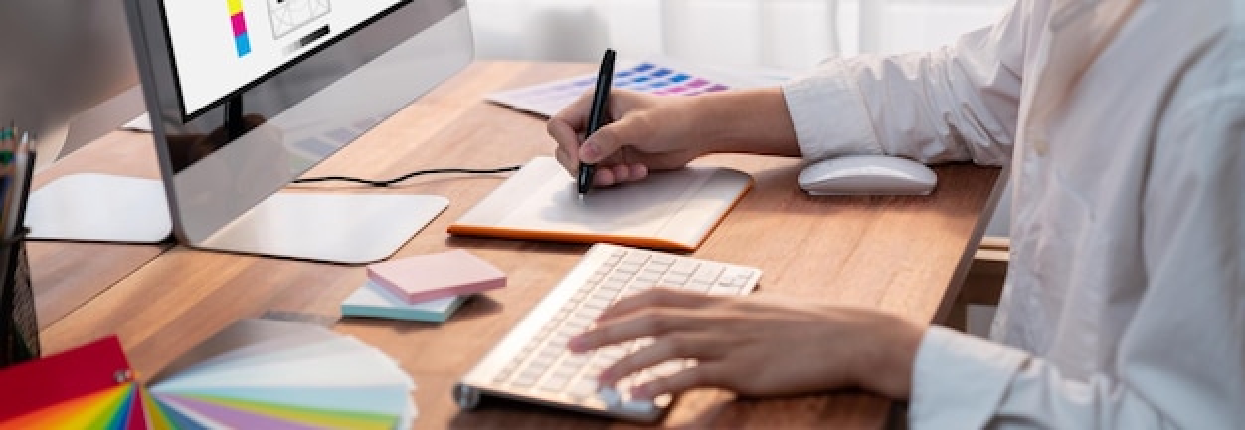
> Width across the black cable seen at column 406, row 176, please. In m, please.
0.004 m
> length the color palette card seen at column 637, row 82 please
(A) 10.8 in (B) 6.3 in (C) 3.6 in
(A)
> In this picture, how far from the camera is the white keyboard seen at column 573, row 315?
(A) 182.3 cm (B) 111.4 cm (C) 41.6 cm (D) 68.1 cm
(A)
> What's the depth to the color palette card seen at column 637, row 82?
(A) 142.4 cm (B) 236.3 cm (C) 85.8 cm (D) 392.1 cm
(B)
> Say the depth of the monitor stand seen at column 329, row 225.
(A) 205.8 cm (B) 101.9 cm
(A)
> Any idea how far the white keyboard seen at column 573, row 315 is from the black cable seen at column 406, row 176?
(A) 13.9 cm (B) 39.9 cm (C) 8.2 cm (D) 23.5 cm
(B)
